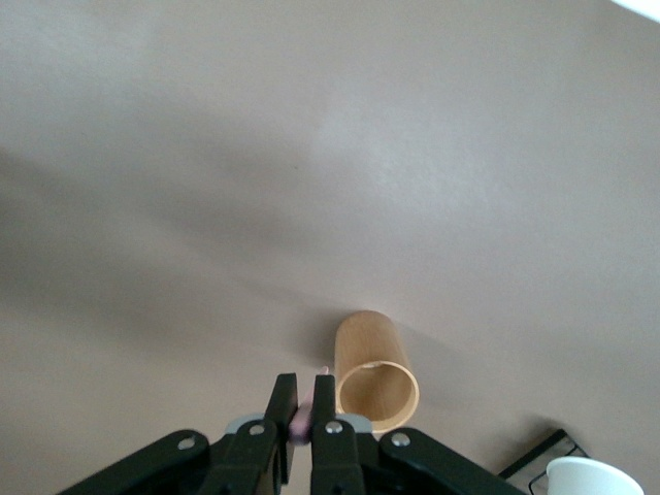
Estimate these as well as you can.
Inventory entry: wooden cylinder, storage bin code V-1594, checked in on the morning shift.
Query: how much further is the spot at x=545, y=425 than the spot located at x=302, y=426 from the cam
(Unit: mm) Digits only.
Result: 401
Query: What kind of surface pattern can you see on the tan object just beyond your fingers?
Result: Light wood grain
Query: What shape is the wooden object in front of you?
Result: It is a hollow cylinder with a round open end.
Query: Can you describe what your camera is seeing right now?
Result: My black gripper fingers, with something pink between them, are in front of a wooden cylinder on a pale surface, with a white round object and a dark-edged item at the lower right.
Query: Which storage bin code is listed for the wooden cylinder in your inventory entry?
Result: V-1594
